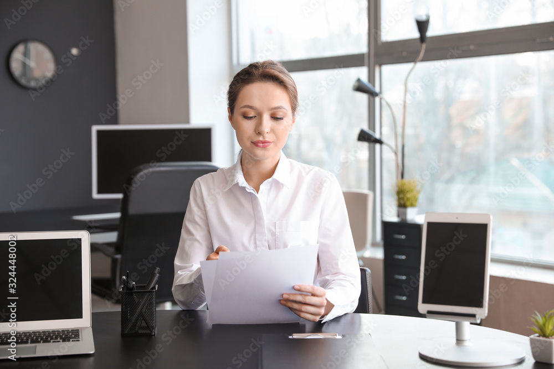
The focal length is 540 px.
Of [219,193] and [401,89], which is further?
[401,89]

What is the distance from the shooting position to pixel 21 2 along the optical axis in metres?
4.13

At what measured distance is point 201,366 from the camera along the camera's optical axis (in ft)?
3.45

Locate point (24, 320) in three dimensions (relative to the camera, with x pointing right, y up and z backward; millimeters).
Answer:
(-569, -306, -1211)

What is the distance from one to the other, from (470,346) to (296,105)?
2.77 ft

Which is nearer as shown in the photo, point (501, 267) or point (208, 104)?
point (501, 267)

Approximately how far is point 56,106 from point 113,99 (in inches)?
20.3

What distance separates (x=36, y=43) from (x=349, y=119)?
97.9 inches

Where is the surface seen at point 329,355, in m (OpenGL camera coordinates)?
(0.11, -0.34, -1.08)

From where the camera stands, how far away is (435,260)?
1108 mm

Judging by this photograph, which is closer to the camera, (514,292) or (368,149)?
(514,292)

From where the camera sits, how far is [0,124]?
4.06 meters

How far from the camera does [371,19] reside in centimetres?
354

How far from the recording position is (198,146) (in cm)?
358

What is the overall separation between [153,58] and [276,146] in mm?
3204

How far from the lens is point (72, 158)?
4.45 m

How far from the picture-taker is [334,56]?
3.83 meters

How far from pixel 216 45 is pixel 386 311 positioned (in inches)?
98.9

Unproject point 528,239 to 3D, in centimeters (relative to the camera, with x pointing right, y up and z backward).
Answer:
(141, -31, -301)

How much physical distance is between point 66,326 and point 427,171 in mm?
2648

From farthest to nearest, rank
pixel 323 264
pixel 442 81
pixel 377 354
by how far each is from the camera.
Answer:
pixel 442 81, pixel 323 264, pixel 377 354

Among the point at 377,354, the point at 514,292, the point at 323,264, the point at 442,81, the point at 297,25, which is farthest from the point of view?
the point at 297,25

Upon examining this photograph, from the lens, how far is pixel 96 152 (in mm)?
3715
